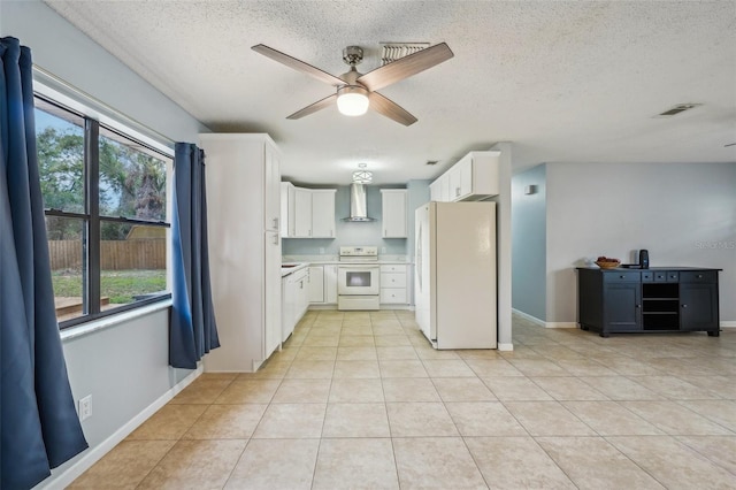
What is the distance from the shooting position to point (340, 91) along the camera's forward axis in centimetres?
200

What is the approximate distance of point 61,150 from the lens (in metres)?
1.89

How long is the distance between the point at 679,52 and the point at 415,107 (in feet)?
5.71

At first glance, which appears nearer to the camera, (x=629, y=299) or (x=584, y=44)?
(x=584, y=44)

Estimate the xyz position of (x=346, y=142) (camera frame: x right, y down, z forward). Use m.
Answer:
(-0.25, -1.21, 3.88)

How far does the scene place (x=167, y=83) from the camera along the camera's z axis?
2.46 meters

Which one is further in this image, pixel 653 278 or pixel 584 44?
pixel 653 278

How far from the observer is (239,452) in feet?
6.52

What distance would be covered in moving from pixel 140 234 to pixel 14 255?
1302 millimetres

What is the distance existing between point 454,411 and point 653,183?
495 cm

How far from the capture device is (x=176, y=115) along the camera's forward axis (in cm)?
281

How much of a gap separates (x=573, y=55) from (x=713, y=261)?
16.5 ft

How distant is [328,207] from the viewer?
6.43 metres

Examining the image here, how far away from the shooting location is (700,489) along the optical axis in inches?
66.0

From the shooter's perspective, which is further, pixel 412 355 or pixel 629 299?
pixel 629 299

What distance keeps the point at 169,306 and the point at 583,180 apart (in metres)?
5.55

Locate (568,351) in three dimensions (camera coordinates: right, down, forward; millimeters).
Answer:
(2338, 1239, 3855)

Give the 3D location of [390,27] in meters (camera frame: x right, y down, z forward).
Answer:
(0.12, -1.20, 1.82)

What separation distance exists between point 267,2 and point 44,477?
7.79 ft

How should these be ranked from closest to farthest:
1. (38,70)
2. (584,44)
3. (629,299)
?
(38,70), (584,44), (629,299)

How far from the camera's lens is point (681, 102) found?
2.84m

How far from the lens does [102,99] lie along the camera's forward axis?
2.00 meters

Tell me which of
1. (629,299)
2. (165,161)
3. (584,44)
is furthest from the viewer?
(629,299)
